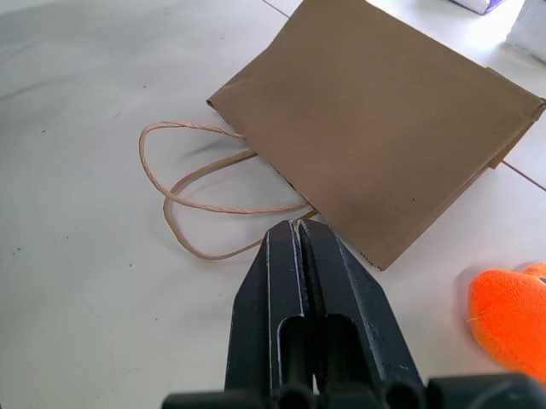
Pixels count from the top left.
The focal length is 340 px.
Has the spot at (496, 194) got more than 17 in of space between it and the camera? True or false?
false
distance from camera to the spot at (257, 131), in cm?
roughly 26.7 cm
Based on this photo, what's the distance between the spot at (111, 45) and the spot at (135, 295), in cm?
roughly 28.0 cm
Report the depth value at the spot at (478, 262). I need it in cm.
roughly 23.1 cm
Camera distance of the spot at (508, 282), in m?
roughly 0.187 m
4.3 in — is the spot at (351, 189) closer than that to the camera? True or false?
false
